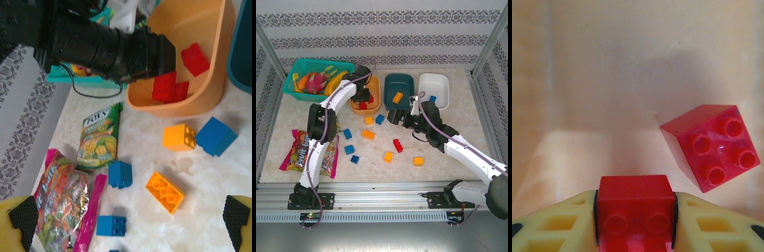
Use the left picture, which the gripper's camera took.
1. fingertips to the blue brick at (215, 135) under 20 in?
Yep.
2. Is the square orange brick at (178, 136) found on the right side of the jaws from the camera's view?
Yep.
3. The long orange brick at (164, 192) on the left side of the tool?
Nope.
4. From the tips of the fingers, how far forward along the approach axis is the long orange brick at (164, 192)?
Approx. 166 mm.
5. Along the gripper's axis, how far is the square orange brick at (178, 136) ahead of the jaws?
Approx. 201 mm.
